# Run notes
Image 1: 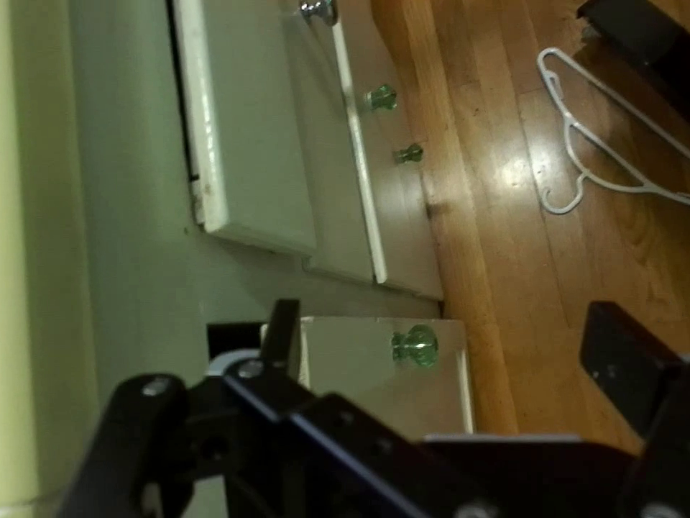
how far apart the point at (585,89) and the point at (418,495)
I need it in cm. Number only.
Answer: 103.0
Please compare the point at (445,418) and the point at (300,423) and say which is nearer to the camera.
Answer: point at (300,423)
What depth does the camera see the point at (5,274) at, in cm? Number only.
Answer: 12.4
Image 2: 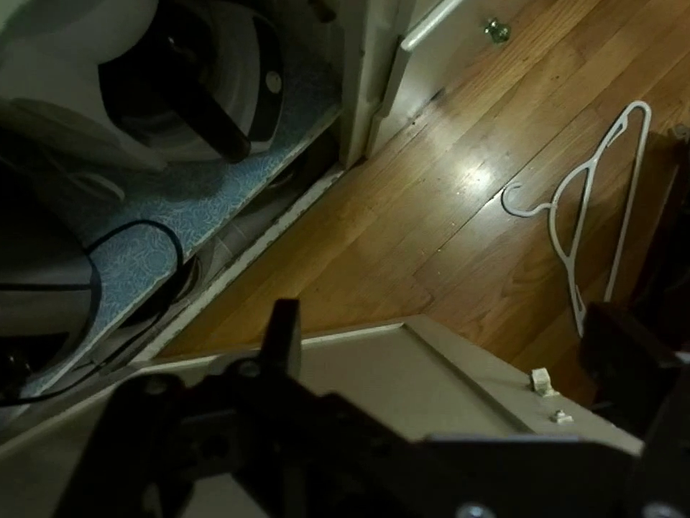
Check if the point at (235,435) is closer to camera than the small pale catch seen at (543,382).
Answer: Yes.
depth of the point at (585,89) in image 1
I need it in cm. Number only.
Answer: 95.1
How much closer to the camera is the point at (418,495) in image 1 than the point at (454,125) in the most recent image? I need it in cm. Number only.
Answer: 86.5
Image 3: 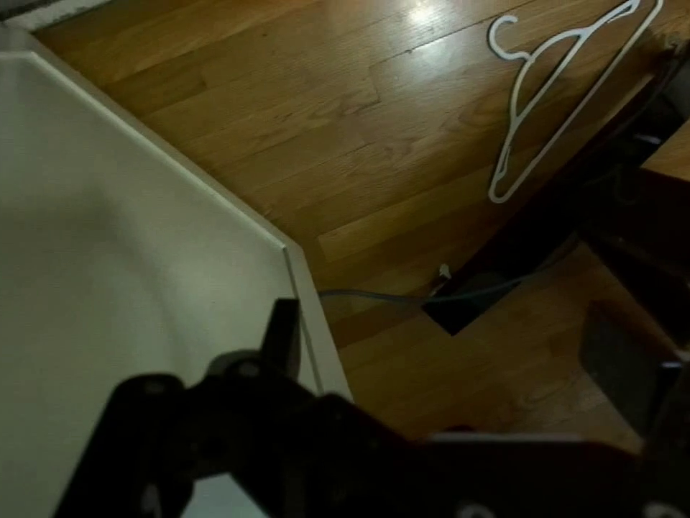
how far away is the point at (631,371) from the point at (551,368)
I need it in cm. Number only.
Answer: 106.5
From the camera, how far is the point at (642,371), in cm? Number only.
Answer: 13.0
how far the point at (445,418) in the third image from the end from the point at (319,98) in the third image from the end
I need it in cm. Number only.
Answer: 39.7
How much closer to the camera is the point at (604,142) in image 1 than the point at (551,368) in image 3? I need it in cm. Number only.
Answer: 18.7
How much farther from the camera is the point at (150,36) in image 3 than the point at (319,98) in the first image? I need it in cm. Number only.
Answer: 33.9
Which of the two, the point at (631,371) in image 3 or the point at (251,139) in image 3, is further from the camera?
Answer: point at (251,139) in image 3
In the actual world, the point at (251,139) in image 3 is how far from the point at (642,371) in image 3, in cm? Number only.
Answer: 78.2
